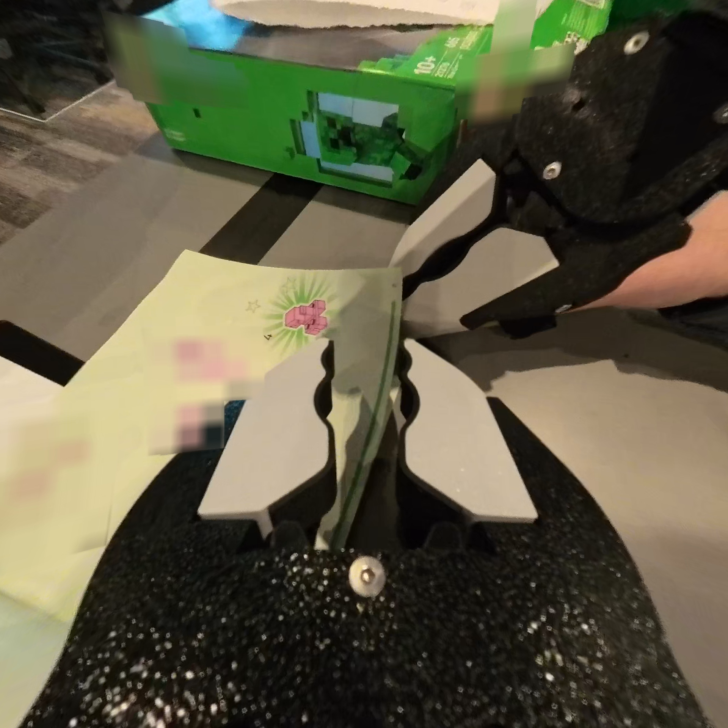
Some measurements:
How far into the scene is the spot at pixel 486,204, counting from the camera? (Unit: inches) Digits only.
5.1

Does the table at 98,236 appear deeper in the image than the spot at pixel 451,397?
yes

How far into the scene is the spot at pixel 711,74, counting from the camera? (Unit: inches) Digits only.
3.5

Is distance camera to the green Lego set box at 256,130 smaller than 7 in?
no

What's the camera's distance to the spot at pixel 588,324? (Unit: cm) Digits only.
18.7

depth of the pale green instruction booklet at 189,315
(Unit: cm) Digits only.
19.6

